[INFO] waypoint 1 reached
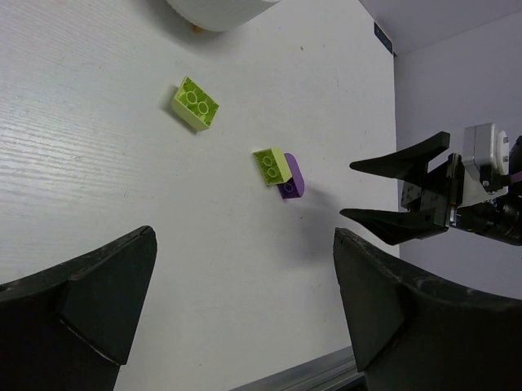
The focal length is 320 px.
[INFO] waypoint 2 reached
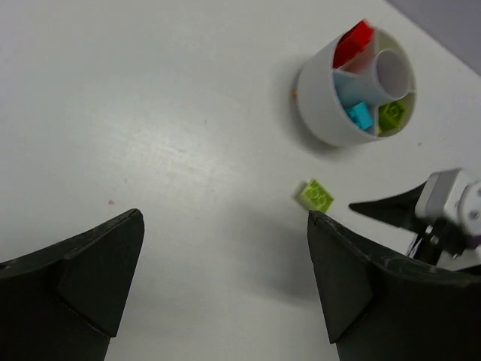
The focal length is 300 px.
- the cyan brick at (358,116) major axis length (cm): 3.6
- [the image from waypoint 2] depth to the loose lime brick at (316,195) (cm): 42.0
